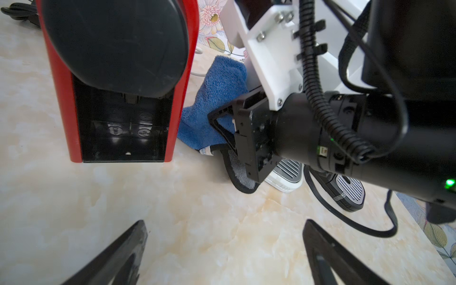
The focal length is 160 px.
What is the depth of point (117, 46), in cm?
7.7
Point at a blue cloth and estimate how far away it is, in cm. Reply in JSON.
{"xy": [224, 84], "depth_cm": 17.4}
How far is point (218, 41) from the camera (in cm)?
50.4
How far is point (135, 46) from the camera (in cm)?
7.9
